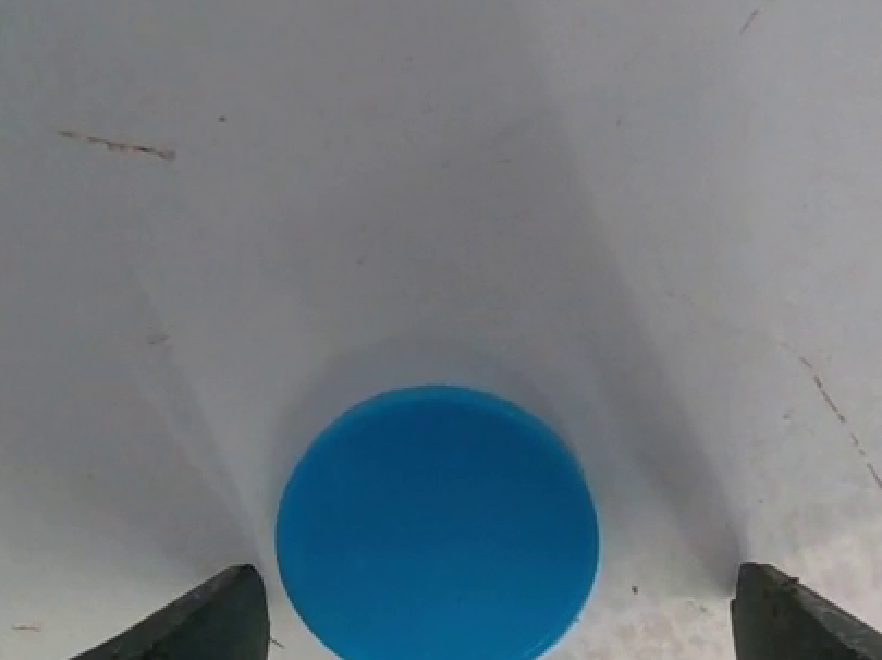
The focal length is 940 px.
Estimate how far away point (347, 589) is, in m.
0.149
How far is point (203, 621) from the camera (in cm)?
11.8
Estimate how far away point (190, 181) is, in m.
0.130
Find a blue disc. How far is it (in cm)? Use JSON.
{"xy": [436, 506], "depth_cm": 14.5}
